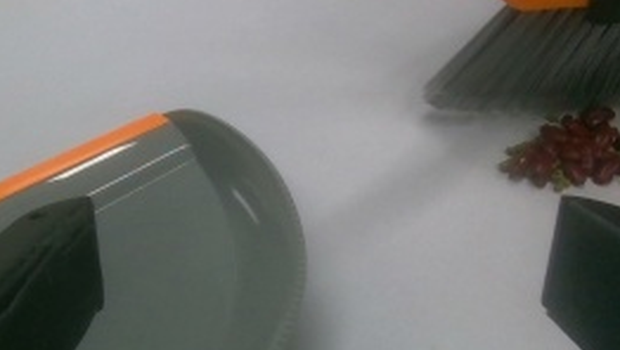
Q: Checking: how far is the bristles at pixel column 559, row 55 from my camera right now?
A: 26.4 cm
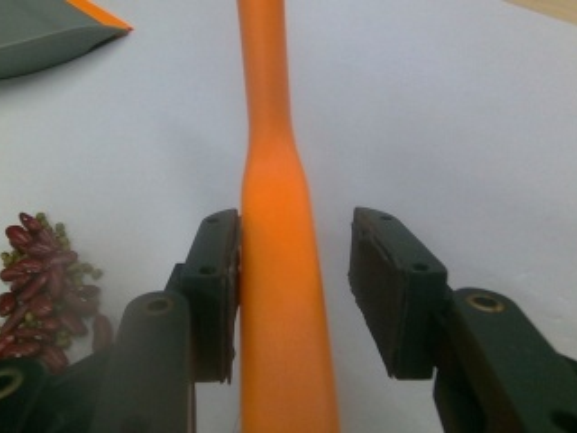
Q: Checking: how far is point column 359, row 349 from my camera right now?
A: 16.0 cm
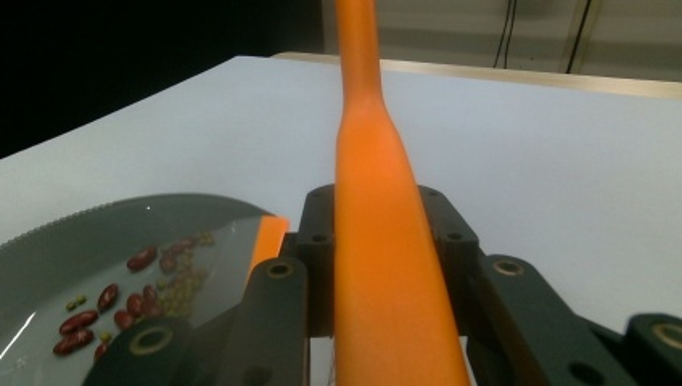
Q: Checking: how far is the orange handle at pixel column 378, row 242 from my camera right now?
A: 8.1 cm
